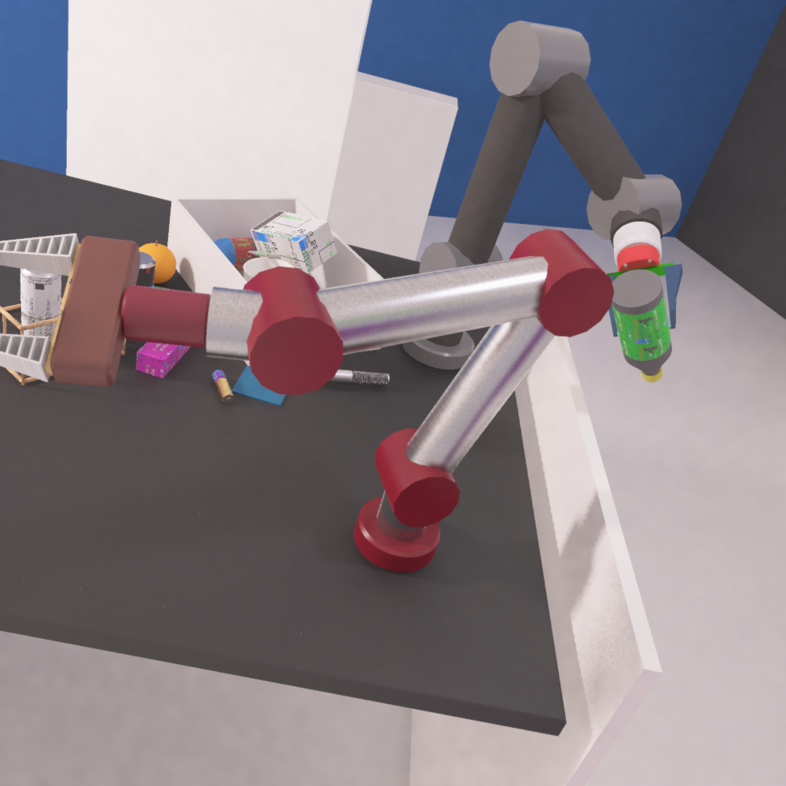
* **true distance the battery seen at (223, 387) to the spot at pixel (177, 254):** 0.40 m
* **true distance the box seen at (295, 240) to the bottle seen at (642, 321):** 0.61 m
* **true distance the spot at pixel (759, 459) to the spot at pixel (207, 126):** 2.43 m
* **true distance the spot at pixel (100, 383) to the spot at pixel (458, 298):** 0.33 m
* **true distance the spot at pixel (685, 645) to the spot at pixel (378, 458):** 1.64 m
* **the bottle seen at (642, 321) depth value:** 1.03 m
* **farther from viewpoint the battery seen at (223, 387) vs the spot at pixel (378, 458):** The battery seen at (223, 387)
